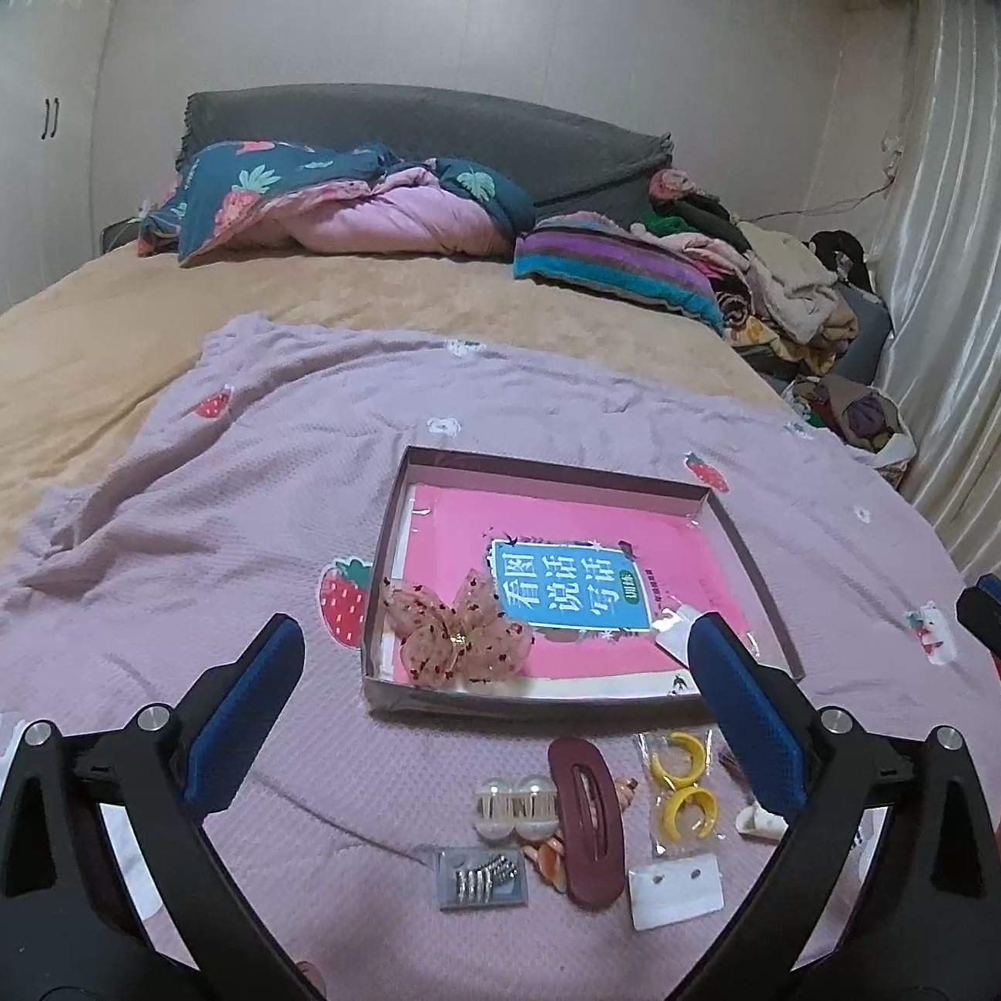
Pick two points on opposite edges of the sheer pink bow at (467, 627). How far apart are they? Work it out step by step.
Physical size: about 7.2 cm
Edge pixels: (397, 637), (514, 621)
Apparent size = sqrt((514 - 397)^2 + (637 - 621)^2) = 118 px
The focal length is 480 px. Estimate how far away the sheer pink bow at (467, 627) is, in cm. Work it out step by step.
Depth = focal length * physical size / apparent size = 480 * 7.2 / 118 = 29.3 cm
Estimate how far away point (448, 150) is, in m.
1.58
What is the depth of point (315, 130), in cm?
145.1
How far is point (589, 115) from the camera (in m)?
1.60
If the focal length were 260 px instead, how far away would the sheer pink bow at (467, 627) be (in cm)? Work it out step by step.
Depth = focal length * physical size / apparent size = 260 * 7.2 / 118 = 15.9 cm
